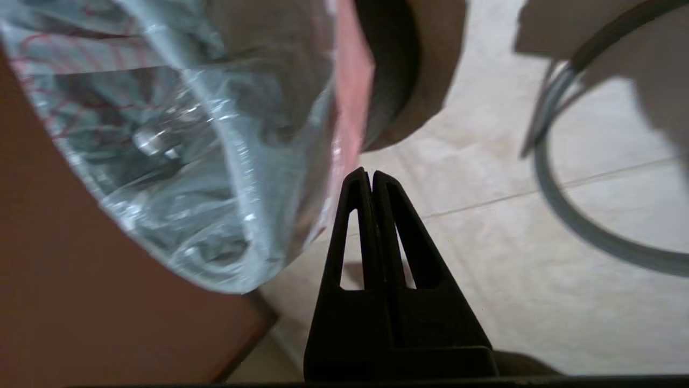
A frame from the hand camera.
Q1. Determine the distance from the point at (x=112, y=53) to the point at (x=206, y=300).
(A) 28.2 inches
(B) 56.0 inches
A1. (A) 28.2 inches

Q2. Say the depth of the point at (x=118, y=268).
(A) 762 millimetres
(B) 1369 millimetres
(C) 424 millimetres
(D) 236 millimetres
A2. (A) 762 millimetres

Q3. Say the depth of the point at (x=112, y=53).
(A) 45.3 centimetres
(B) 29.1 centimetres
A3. (B) 29.1 centimetres

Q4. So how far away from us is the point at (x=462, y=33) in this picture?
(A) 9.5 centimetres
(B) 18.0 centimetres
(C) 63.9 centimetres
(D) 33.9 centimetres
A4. (D) 33.9 centimetres

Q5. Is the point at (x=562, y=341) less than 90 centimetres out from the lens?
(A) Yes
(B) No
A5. (A) Yes

